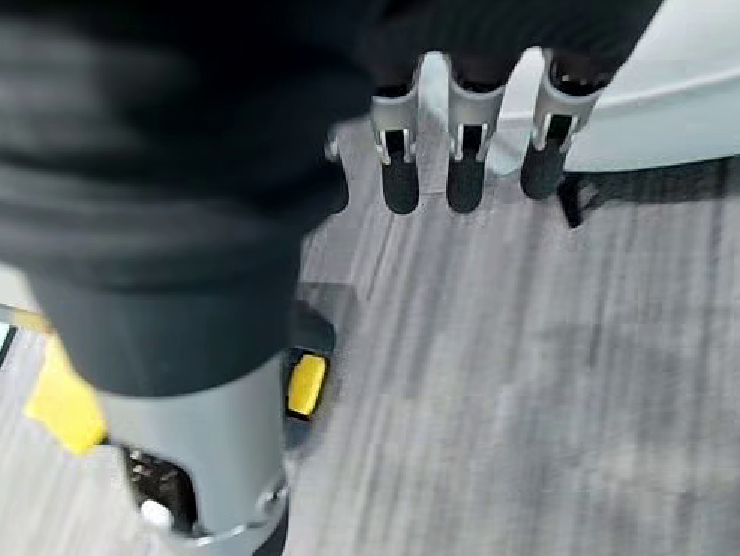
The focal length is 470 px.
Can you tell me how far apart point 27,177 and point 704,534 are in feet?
2.23

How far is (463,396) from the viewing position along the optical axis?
76.2 centimetres

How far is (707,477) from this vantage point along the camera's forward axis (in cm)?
52.5

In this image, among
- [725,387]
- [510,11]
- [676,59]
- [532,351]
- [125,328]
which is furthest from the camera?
[532,351]

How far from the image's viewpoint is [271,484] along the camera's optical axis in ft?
0.23

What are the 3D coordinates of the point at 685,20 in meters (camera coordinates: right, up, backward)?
(0.239, 0.195, -0.362)

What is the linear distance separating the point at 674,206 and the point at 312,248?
78.2 centimetres

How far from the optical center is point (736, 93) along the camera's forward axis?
378 millimetres

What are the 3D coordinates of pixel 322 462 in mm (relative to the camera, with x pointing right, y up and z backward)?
(-90, -358, -903)

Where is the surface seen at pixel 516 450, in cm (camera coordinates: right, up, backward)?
(21.4, -25.2, -67.6)

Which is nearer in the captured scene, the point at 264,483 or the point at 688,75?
the point at 264,483

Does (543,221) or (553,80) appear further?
(543,221)

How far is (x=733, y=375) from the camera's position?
54.8 cm

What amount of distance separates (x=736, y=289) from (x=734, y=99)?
0.985ft

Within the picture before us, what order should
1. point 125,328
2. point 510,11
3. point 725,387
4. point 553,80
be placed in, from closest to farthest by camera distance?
1. point 125,328
2. point 510,11
3. point 553,80
4. point 725,387

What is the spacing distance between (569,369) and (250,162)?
0.71 meters

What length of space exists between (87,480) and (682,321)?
1712 mm

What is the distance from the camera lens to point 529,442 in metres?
0.67

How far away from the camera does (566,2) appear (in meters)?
0.07

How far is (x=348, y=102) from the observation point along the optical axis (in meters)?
0.06

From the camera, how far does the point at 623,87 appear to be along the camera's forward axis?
411 millimetres

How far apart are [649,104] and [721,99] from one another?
5.2 cm

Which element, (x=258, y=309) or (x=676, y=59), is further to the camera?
(x=676, y=59)
